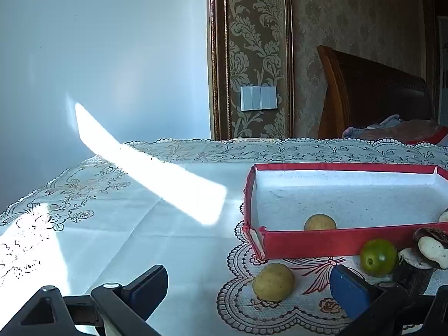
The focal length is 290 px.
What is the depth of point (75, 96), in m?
0.695
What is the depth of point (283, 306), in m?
0.201
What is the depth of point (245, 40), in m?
0.918
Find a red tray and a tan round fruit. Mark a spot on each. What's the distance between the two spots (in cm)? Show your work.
Red tray: pixel (342, 242), depth: about 24.1 cm
Tan round fruit: pixel (274, 282), depth: about 19.7 cm
Difference in the image plane: about 6.7 cm
Depth difference = 24.1 - 19.7 = 4.4 cm
Distance = sqrt(difference in the image plane^2 + depth difference^2) = sqrt(6.7^2 + 4.4^2) = 8.0 cm
